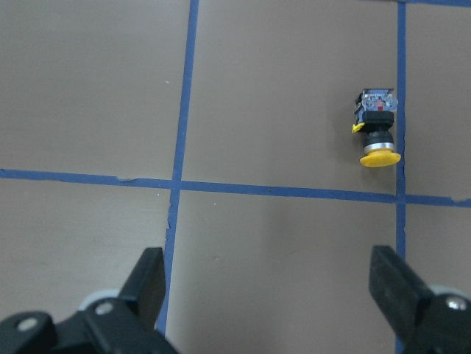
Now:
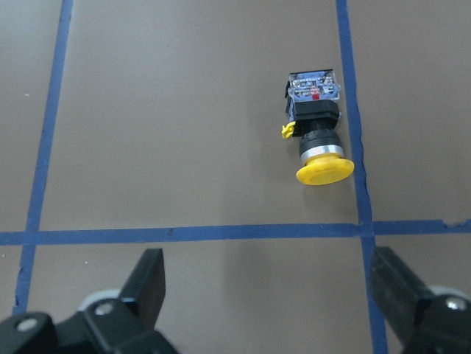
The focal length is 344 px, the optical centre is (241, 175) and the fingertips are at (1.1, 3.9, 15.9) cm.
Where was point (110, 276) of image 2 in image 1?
[231, 215]
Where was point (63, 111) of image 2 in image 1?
[194, 97]
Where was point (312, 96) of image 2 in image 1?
[378, 108]
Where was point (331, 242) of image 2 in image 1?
[376, 205]
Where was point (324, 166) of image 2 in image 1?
[382, 157]
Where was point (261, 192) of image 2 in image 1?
[332, 168]
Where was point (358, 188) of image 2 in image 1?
[398, 171]
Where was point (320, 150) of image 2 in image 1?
[380, 145]
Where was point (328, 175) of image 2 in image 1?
[382, 162]
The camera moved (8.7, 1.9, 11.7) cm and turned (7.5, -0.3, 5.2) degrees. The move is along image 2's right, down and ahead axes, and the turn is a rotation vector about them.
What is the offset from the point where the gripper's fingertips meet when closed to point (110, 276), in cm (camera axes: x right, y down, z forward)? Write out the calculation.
In image 1: (231, 215)
Lens distortion: small
Corrected for the turn = (231, 215) rotated by (-7.5, 0.3, -5.2) degrees = (238, 262)
Disparity in x = 238 - 110 = 128 px
Pixels from centre = 238 - 241 = -3 px
Depth = (focal length * move right - pixels from centre * move ahead) / disparity = (344 * 8.7 - (-3) * 11.7) / 128 = (2992.8 - (-35.1)) / 128 = 3027.9 / 128 = 23.7 cm
Right of the camera = (x - centre x) * depth / focal length = (110 - 241) * 23.7 / 344 = -9.0 cm
Down from the camera = (y - centre y) * depth / focal length = (276 - 175) * 23.7 / 344 = 7.0 cm
Offset = (right, down, depth) - fingertips = (-9.0, 7.0, 23.7) - (1.1, 3.9, 15.9) = (-10.1, 3.1, 7.8) cm
If I closed now, would that point be between the fingertips? no
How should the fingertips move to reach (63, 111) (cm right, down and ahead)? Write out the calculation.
In image 1: (194, 97)
Lens distortion: small
Corrected for the turn = (194, 97) rotated by (-7.5, 0.3, -5.2) degrees = (192, 148)
Disparity in x = 192 - 63 = 129 px
Pixels from centre = 192 - 241 = -49 px
Depth = (focal length * move right - pixels from centre * move ahead) / disparity = (344 * 8.7 - (-49) * 11.7) / 129 = (2992.8 - (-573.3)) / 129 = 3566.1 / 129 = 27.6 cm
Right of the camera = (x - centre x) * depth / focal length = (63 - 241) * 27.6 / 344 = -14.3 cm
Down from the camera = (y - centre y) * depth / focal length = (111 - 175) * 27.6 / 344 = -5.1 cm
Offset = (right, down, depth) - fingertips = (-14.3, -5.1, 27.6) - (1.1, 3.9, 15.9) = (-15.4, -9.0, 11.7) cm
If I closed now, would that point be between the fingertips? no
